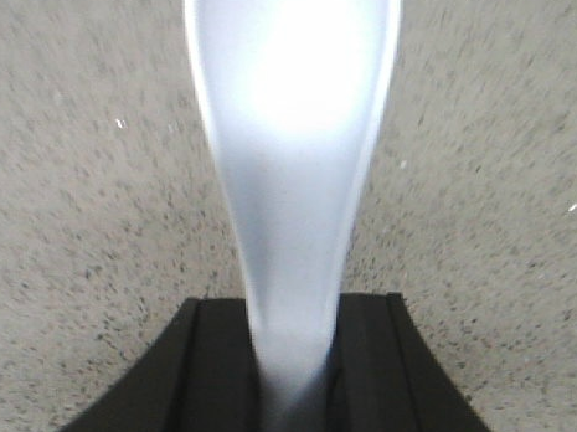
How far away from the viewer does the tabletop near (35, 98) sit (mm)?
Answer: 308 mm
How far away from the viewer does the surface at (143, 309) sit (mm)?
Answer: 282 mm
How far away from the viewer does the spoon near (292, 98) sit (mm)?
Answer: 101 mm
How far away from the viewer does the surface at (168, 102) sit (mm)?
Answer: 307 mm
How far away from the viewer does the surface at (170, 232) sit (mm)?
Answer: 290 mm
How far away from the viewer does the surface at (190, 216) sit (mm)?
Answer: 292 mm
